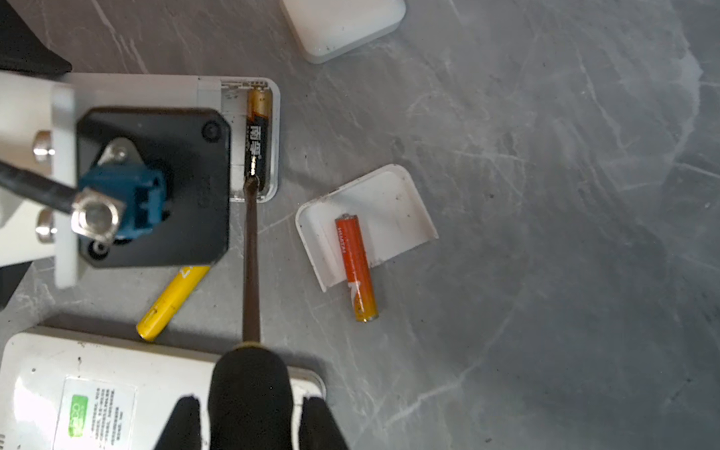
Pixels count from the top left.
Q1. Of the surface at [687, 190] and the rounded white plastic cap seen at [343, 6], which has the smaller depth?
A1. The rounded white plastic cap seen at [343, 6] is closer to the camera.

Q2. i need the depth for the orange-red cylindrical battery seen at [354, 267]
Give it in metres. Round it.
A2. Depth: 0.21 m.

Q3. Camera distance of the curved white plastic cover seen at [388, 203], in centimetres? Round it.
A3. The depth is 22 cm.

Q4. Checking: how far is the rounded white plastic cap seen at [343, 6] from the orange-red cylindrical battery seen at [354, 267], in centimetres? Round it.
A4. 11 cm or so.

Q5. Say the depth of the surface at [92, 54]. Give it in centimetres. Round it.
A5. About 20 cm.

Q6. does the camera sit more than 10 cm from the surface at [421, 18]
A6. yes

